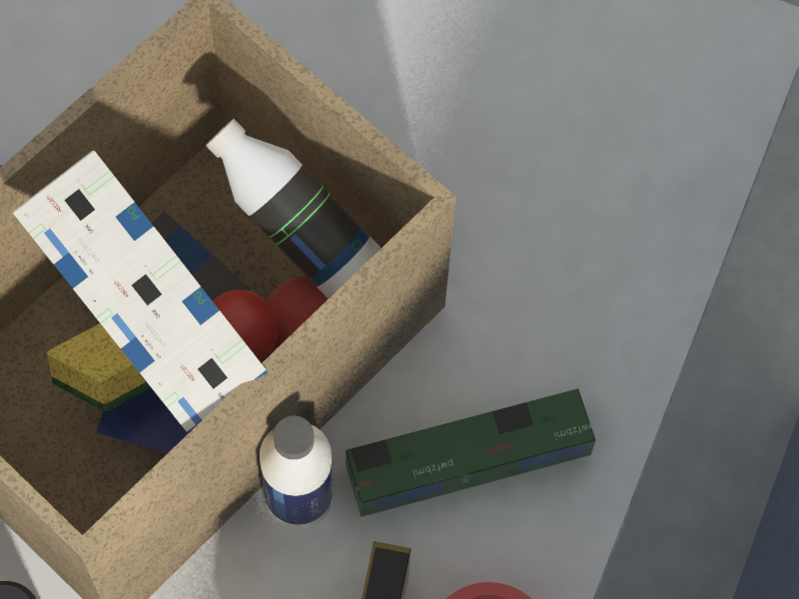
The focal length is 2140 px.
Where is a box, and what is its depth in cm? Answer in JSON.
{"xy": [139, 290], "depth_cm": 151.4}
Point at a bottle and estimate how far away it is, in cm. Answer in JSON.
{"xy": [293, 209], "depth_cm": 162.6}
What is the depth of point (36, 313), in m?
1.779
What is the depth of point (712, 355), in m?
2.742
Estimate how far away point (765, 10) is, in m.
1.902
